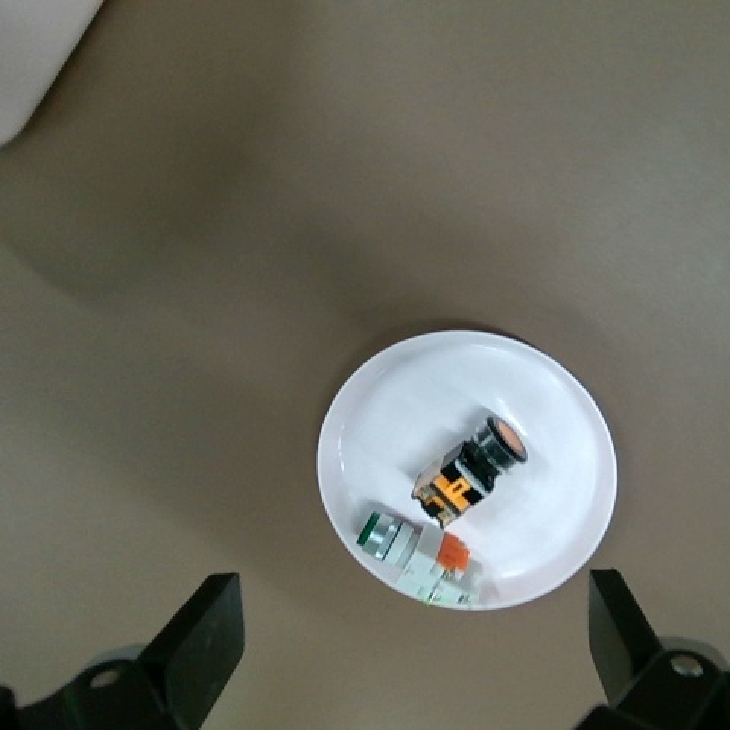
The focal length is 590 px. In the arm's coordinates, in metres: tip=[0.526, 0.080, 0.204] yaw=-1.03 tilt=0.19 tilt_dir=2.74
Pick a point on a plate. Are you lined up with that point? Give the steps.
Plate: pixel (422, 396)
Where the gripper would land: (482, 393)
Offset right in the picture ≈ -0.037 m
Offset up in the picture ≈ -0.002 m
Picture right, in the arm's axes = (cos(yaw), sin(yaw)) = (cos(-1.03), sin(-1.03)) = (0.515, -0.857)
Picture up, in the arm's axes = (-sin(yaw), cos(yaw)) = (0.857, 0.515)
Move = offset right * picture right + offset up * picture up = -0.037 * (0.515, -0.857) + (-0.002) * (0.857, 0.515) = (-0.021, 0.031) m
Target = tip + move = (0.526, 0.080) + (-0.021, 0.031) = (0.505, 0.111) m
Length of the move = sqrt((-0.021)^2 + 0.031^2) = 0.037 m
Lined up (within 0.02 m)? 0.037 >= 0.02, so no
